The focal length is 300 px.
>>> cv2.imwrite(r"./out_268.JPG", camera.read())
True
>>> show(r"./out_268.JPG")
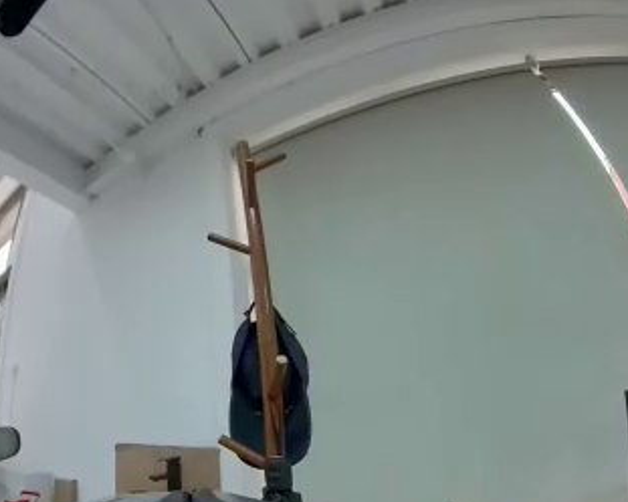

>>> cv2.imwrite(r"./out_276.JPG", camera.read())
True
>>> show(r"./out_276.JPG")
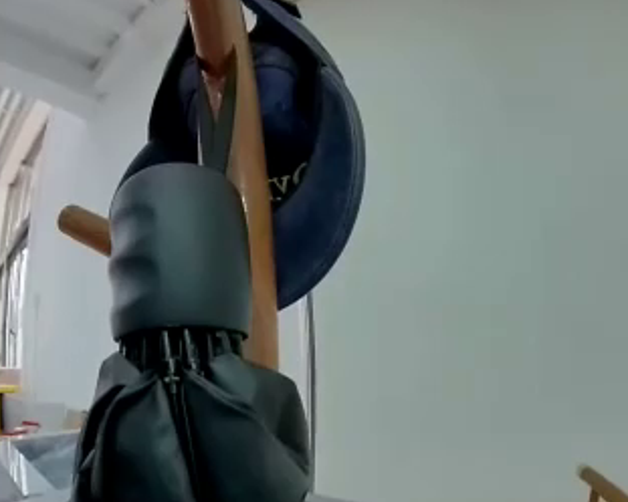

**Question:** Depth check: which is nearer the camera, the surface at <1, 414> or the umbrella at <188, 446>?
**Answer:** umbrella at <188, 446>

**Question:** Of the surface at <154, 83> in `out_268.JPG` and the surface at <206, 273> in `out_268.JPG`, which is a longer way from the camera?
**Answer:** surface at <154, 83> in `out_268.JPG`

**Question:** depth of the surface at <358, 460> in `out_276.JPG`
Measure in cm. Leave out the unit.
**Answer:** 80

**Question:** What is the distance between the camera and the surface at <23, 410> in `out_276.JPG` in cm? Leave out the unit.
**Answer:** 105

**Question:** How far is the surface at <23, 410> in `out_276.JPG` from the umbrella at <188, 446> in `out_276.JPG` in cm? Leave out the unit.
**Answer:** 207

